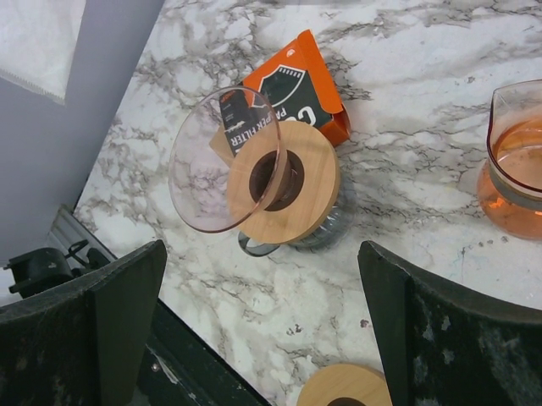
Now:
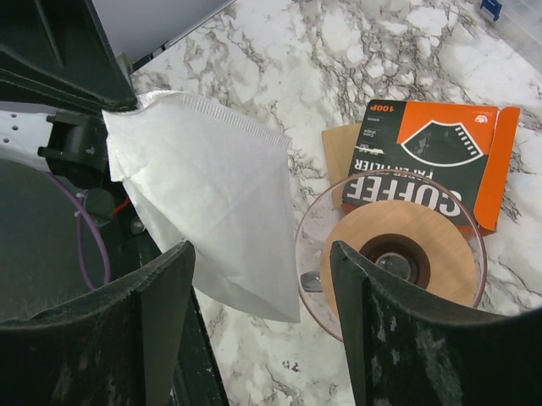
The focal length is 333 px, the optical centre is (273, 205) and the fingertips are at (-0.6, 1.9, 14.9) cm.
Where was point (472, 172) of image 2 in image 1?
[306, 87]
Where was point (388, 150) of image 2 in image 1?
[246, 117]
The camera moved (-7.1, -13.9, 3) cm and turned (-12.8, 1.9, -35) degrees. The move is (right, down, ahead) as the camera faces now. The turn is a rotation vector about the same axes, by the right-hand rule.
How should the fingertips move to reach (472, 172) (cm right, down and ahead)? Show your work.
Match in image 1: (306, 87)
Lens distortion: small
With the camera's turn undone = (306, 87) rotated by (12.8, -1.9, 35) degrees = (389, 43)
Disparity in y = 43 − 172 = -129 px
Pixels from centre = 43 − 205 = -162 px
Depth = (focal length × move down − pixels from centre × move ahead) ÷ disparity = (333 × (-13.9) − (-162) × 3) ÷ (-129) = (-4628.7 − (-486)) ÷ (-129) = -4142.7 ÷ (-129) = 32.1 cm
Right of the camera ≈ 19.4 cm
Down from the camera ≈ -3.2 cm
From the fingertips = (right, down, depth) − fingertips = (19.4, -3.2, 32.1) − (-0.6, 1.9, 14.9) = (20.0, -5.1, 17.2) cm
Between the fingers? no
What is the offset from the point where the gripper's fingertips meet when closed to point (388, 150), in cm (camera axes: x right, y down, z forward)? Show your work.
Match in image 1: (246, 117)
Lens distortion: small
With the camera's turn undone = (246, 117) rotated by (12.8, -1.9, 35) degrees = (317, 33)
Disparity in y = 33 − 150 = -117 px
Pixels from centre = 33 − 205 = -172 px
Depth = (focal length × move down − pixels from centre × move ahead) ÷ disparity = (333 × (-13.9) − (-172) × 3) ÷ (-117) = (-4628.7 − (-516)) ÷ (-117) = -4112.7 ÷ (-117) = 35.2 cm
Right of the camera = (x − centre x) × depth ÷ focal length = (388 − 273) × 35.2 ÷ 333 = 12.2 cm
Down from the camera = (y − centre y) × depth ÷ focal length = (150 − 205) × 35.2 ÷ 333 = -5.8 cm
From the fingertips = (right, down, depth) − fingertips = (12.2, -5.8, 35.2) − (-0.6, 1.9, 14.9) = (12.8, -7.7, 20.3) cm
Between the fingers? no
